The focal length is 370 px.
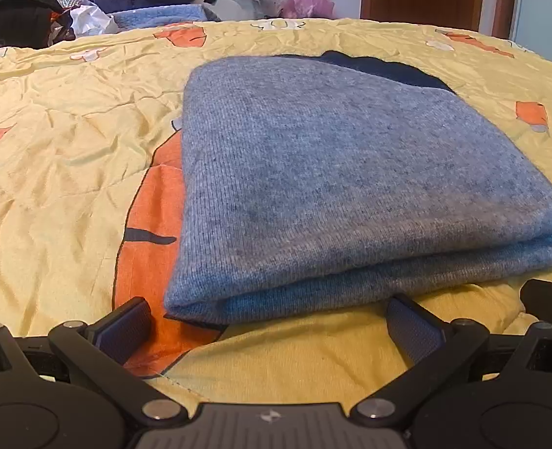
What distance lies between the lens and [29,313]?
0.138m

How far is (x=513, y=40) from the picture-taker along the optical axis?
111.8 centimetres

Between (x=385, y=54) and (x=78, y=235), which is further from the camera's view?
(x=385, y=54)

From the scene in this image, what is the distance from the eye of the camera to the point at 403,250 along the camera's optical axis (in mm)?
142

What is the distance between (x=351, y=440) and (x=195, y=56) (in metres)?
0.481

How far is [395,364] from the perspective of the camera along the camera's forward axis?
0.420 ft

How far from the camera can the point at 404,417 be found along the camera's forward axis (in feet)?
0.192

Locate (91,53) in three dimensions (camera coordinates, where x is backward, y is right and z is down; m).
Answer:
(-0.477, -0.290, -0.268)

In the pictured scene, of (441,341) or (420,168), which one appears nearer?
(441,341)

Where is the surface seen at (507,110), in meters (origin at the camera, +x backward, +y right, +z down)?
(-0.327, 0.254, -0.122)

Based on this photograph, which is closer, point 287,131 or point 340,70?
point 287,131

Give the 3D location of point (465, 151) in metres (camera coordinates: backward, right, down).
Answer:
(-0.188, 0.110, -0.041)

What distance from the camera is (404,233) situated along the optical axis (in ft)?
0.468

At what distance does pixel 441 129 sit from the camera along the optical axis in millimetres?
200

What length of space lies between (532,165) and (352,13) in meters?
2.396

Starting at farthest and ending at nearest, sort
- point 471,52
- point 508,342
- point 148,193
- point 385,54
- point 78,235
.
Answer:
1. point 471,52
2. point 385,54
3. point 148,193
4. point 78,235
5. point 508,342

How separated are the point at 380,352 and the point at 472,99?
0.338m

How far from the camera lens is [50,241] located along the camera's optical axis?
172 millimetres

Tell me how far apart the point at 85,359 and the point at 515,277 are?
0.606ft

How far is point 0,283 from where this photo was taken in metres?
0.147

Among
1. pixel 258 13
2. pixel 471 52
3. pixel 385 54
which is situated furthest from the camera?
pixel 258 13

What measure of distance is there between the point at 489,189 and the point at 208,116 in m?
0.160

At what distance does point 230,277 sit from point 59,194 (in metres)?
0.147
